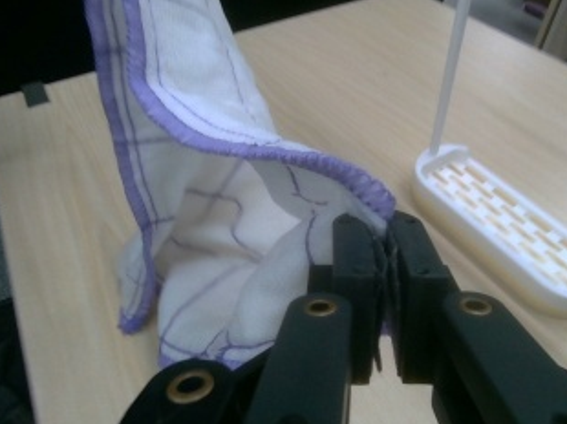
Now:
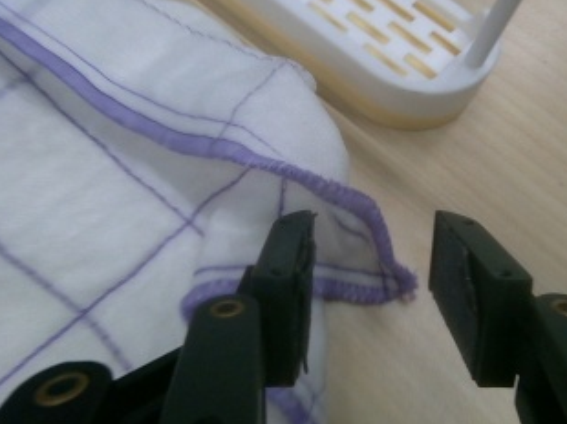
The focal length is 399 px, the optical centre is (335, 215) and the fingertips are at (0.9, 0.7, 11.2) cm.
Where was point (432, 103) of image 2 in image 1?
out of view
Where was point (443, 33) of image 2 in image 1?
out of view
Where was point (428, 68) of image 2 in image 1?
out of view
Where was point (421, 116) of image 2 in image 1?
[566, 311]
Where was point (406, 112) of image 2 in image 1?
[556, 307]
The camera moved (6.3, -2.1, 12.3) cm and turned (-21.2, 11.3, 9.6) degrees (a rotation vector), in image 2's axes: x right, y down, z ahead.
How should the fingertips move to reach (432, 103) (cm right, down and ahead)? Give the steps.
Same point in image 1: out of view, so can't triangulate
Estimated depth ≈ 15.0 cm
Right of the camera = (x - centre x) * depth / focal length = (432 - 335) * 15.0 / 399 = 3.6 cm
Down from the camera = (y - centre y) * depth / focal length = (103 - 215) * 15.0 / 399 = -4.2 cm
From the fingertips = (right, down, depth) - fingertips = (3.6, -4.2, 15.0) - (0.9, 0.7, 11.2) = (2.7, -4.9, 3.8) cm
Would the fingertips close on that exact spot? no
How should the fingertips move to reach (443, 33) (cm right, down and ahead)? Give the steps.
Same point in image 1: out of view, so can't triangulate
Estimated depth ≈ 17.3 cm
Right of the camera = (x - centre x) * depth / focal length = (443 - 335) * 17.3 / 399 = 4.7 cm
Down from the camera = (y - centre y) * depth / focal length = (33 - 215) * 17.3 / 399 = -7.9 cm
From the fingertips = (right, down, depth) - fingertips = (4.7, -7.9, 17.3) - (0.9, 0.7, 11.2) = (3.8, -8.6, 6.1) cm
Would the fingertips close on that exact spot? no
